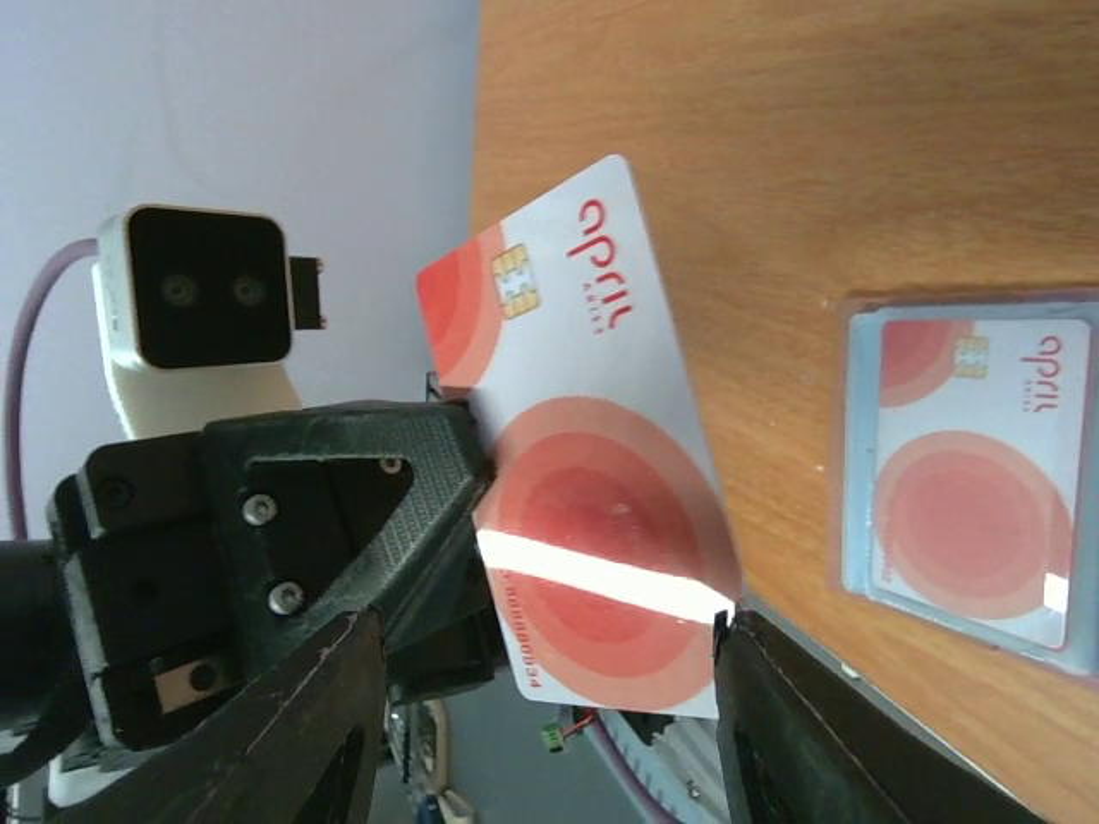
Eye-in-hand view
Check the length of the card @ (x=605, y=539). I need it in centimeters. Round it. 8 centimeters
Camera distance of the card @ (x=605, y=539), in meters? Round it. 0.11 meters
